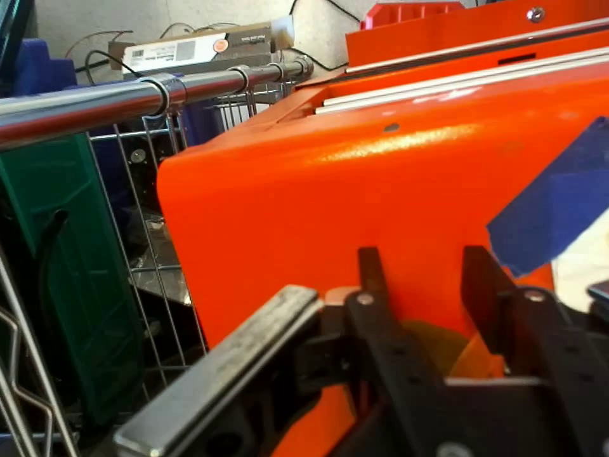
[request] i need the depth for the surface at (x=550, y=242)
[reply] 16.7 cm
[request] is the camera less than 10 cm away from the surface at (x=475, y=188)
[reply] nope
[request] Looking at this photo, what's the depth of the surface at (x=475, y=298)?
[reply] 15.1 cm
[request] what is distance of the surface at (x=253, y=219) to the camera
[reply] 18.7 cm
